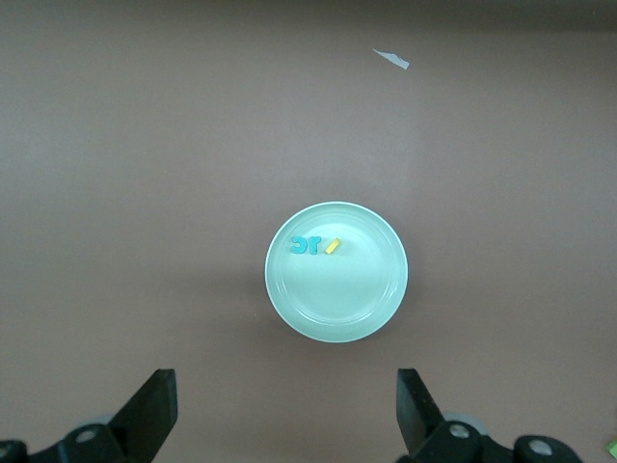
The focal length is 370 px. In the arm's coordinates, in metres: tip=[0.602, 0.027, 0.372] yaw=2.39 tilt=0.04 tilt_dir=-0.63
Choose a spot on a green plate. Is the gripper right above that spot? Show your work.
Green plate: at (337, 294)
Going straight down, the gripper lands at: (315, 254)
Gap right in the image ≈ 0.031 m
Gap up in the image ≈ -0.057 m
Image right, in the arm's axes = (cos(yaw), sin(yaw)) = (cos(2.39), sin(2.39)) = (-0.731, 0.683)
Image up, in the arm's axes = (-sin(yaw), cos(yaw)) = (-0.683, -0.731)
Move = gap right × image right + gap up × image up = 0.031 × (-0.731, 0.683) + (-0.057) × (-0.683, -0.731) = (0.016, 0.063) m
New position = tip + move = (0.602, 0.027) + (0.016, 0.063) = (0.618, 0.090) m
Length of the move = √(0.016² + 0.063²) = 0.065 m
Lined up (within 0.02 m)? 0.065 ≥ 0.02, so no
